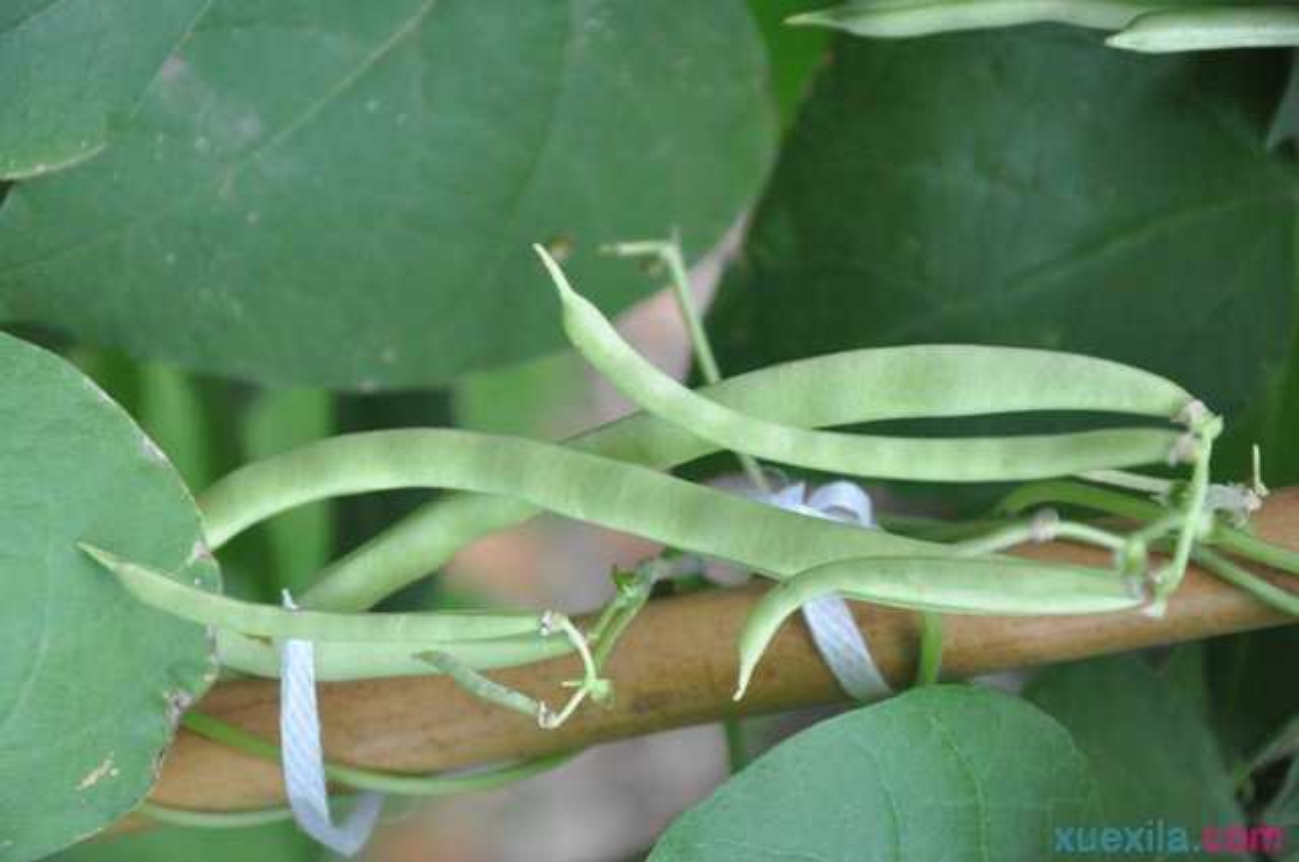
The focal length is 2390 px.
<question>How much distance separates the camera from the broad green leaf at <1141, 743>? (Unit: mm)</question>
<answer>394</answer>
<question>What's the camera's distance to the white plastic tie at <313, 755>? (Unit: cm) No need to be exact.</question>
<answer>34</answer>
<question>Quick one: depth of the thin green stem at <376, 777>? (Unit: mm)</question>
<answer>356</answer>
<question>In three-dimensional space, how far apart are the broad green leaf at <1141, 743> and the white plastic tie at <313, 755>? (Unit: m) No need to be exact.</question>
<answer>0.14</answer>
